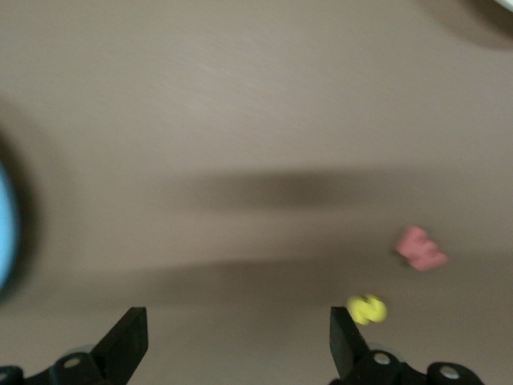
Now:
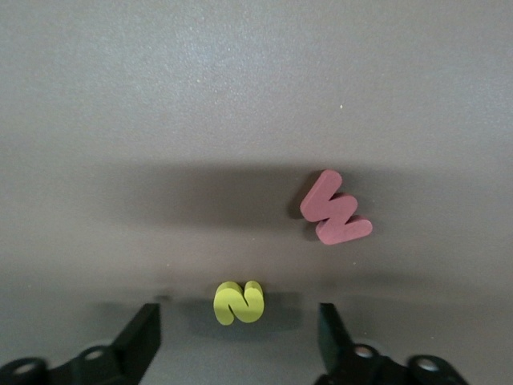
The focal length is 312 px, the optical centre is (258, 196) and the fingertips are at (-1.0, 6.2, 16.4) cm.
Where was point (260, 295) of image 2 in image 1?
[382, 306]
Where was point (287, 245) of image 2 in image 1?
[391, 270]
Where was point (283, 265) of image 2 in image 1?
[390, 283]
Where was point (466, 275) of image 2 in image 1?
out of view
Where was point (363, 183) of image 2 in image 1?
[436, 231]
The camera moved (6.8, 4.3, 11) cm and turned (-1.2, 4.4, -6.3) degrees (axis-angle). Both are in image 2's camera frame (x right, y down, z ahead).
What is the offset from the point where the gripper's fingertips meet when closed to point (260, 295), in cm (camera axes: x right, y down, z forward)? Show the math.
Same point in image 1: (382, 306)
Lens distortion: small
With the camera's turn undone = (382, 306) rotated by (1.2, -4.4, 6.3) degrees = (342, 307)
Shift in x = 342 - 260 = 82 px
Pixels from centre = 342 - 258 = 84 px
Depth = (focal length * move right - pixels from centre * move ahead) / shift = (312 * 6.8 - 84 * 11) / 82 = (2121.6 - 924) / 82 = 1197.6 / 82 = 14.6 cm
Right of the camera = (x - centre x) * depth / focal length = (260 - 258) * 14.6 / 312 = 0.1 cm
Down from the camera = (y - centre y) * depth / focal length = (295 - 196) * 14.6 / 312 = 4.6 cm
From the fingertips = (right, down, depth) - fingertips = (0.1, 4.6, 14.6) - (-1.0, 6.2, 16.4) = (1.1, -1.6, -1.8) cm
Between the fingers? maybe
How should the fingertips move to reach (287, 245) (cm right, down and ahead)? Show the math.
Same point in image 1: (391, 270)
Lens distortion: small
With the camera's turn undone = (391, 270) rotated by (1.2, -4.4, 6.3) degrees = (355, 274)
Shift in x = 355 - 287 = 68 px
Pixels from centre = 355 - 258 = 97 px
Depth = (focal length * move right - pixels from centre * move ahead) / shift = (312 * 6.8 - 97 * 11) / 68 = (2121.6 - 1067) / 68 = 1054.6 / 68 = 15.5 cm
Right of the camera = (x - centre x) * depth / focal length = (287 - 258) * 15.5 / 312 = 1.4 cm
Down from the camera = (y - centre y) * depth / focal length = (245 - 196) * 15.5 / 312 = 2.4 cm
From the fingertips = (right, down, depth) - fingertips = (1.4, 2.4, 15.5) - (-1.0, 6.2, 16.4) = (2.4, -3.8, -0.9) cm
Between the fingers? no
